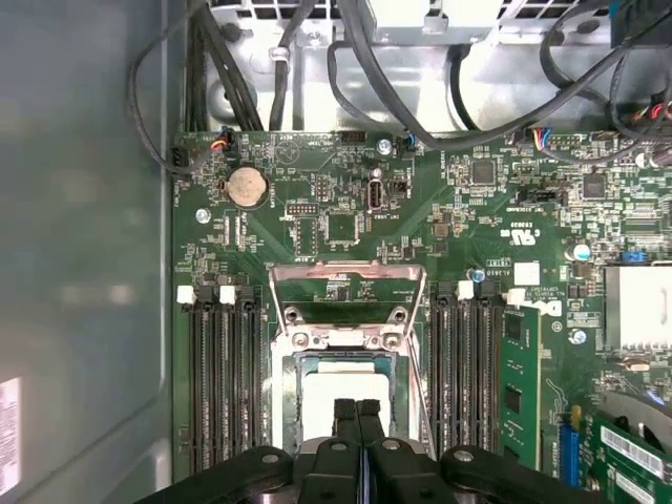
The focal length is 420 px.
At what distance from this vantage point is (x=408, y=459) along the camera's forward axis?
0.10 m

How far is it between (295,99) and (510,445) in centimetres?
21.1

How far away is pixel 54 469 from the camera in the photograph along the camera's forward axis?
130 mm

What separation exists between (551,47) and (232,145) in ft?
0.60

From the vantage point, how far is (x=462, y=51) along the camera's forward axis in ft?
0.73

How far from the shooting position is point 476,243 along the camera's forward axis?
0.22m

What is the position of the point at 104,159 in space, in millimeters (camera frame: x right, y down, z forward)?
(-88, -37, 158)

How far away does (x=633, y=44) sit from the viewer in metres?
0.17

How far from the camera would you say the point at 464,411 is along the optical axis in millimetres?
213

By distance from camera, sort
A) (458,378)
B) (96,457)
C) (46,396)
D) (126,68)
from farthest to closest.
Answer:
1. (458,378)
2. (126,68)
3. (96,457)
4. (46,396)

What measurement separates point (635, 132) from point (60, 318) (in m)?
0.26

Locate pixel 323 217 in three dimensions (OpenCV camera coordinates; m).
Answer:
(-0.005, -0.020, 0.217)

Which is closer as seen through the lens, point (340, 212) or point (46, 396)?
point (46, 396)

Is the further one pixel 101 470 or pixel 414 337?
pixel 414 337

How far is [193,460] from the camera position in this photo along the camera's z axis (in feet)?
0.70

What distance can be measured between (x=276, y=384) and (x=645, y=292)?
192mm

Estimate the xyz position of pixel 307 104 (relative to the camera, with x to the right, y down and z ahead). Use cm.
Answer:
(-1.5, -8.5, 23.2)

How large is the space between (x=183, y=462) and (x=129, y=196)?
138mm

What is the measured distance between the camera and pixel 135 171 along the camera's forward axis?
184mm

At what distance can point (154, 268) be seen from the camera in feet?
0.67

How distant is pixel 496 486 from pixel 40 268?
13.8cm

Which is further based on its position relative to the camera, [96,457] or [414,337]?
[414,337]

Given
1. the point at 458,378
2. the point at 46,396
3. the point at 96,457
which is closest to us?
the point at 46,396
